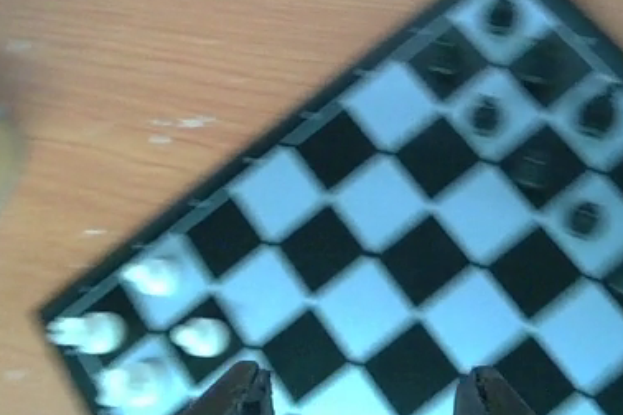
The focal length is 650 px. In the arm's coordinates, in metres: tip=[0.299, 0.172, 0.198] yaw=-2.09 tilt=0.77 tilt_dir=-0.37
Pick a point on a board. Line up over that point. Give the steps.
Board: pixel (495, 196)
Spot straight below the gripper: (432, 367)
Gap right in the image ≈ 0.028 m
Gap up in the image ≈ 0.069 m
Image right, in the arm's axes = (cos(yaw), sin(yaw)) = (cos(-2.09), sin(-2.09)) = (-0.496, -0.868)
Image up, in the arm's axes = (-sin(yaw), cos(yaw)) = (0.868, -0.496)
Move = gap right * image right + gap up * image up = 0.028 * (-0.496, -0.868) + 0.069 * (0.868, -0.496) = (0.046, -0.059) m
New position = tip + move = (0.299, 0.172) + (0.046, -0.059) = (0.345, 0.113) m
Distance to move = sqrt(0.046^2 + (-0.059)^2) = 0.075 m
Lined up before the move (within 0.02 m)? 0.075 >= 0.02, so no
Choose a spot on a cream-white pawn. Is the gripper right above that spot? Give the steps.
Cream-white pawn: pixel (94, 333)
Spot straight below the gripper: (432, 367)
Gap right in the image ≈ -0.146 m
Gap up in the image ≈ 0.013 m
Image right, in the arm's axes = (cos(yaw), sin(yaw)) = (cos(-2.09), sin(-2.09)) = (-0.496, -0.868)
Image up, in the arm's axes = (-sin(yaw), cos(yaw)) = (0.868, -0.496)
Move = gap right * image right + gap up * image up = -0.146 * (-0.496, -0.868) + 0.013 * (0.868, -0.496) = (0.084, 0.120) m
New position = tip + move = (0.299, 0.172) + (0.084, 0.120) = (0.383, 0.292) m
Distance to move = sqrt(0.084^2 + 0.120^2) = 0.146 m
Lined up (within 0.02 m)? 0.146 >= 0.02, so no
